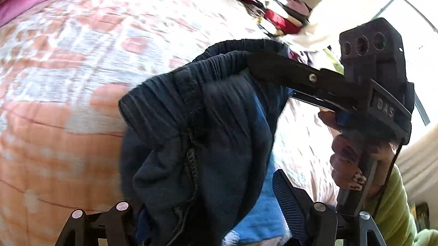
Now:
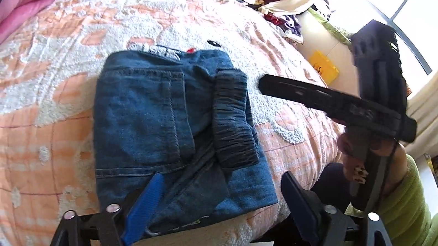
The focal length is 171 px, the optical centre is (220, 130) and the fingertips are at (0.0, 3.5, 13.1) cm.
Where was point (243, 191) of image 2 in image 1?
[261, 224]
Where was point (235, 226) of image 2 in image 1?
out of view
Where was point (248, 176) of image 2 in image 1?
[264, 212]
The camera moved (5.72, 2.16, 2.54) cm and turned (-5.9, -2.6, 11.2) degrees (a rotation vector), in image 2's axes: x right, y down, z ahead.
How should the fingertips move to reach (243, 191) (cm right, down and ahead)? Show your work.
Match in image 1: (261, 224)
Lens distortion: too large to triangulate
Depth ~ 16.7 cm
Right of the camera ~ 2.4 cm
Down from the camera ~ 6.4 cm
Offset = (right, down, depth) - fingertips = (2.4, 6.4, 16.7) - (0.0, 3.5, 13.1) = (2.4, 2.9, 3.6) cm
If I closed now, would that point be between the fingertips? no
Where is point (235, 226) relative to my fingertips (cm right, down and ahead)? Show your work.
Match in image 1: out of view, so can't triangulate
Depth ~ 17.5 cm
Right of the camera ~ 1.8 cm
Down from the camera ~ 11.2 cm
Offset = (right, down, depth) - fingertips = (1.8, 11.2, 17.5) - (0.0, 3.5, 13.1) = (1.8, 7.7, 4.4) cm
If I closed now, would that point be between the fingertips? no
